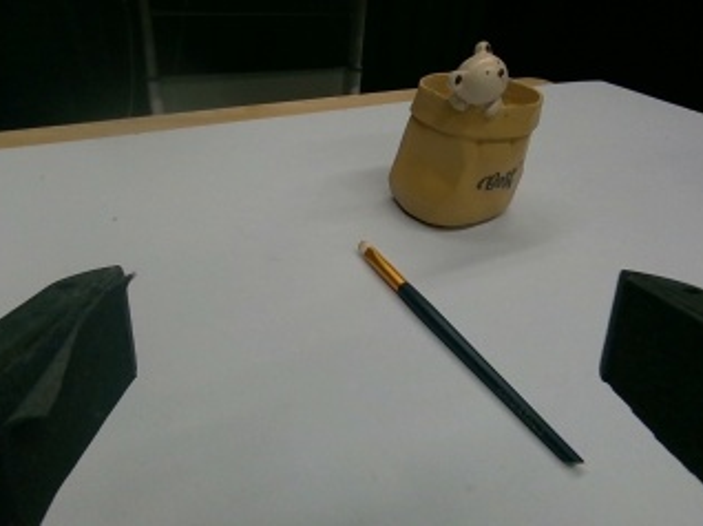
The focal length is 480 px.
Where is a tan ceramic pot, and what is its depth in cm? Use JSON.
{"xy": [456, 175], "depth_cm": 28.0}
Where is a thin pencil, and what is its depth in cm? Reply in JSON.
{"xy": [423, 310], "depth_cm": 23.2}
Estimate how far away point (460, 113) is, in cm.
26.3
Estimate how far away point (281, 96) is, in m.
1.807
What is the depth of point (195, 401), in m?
0.184
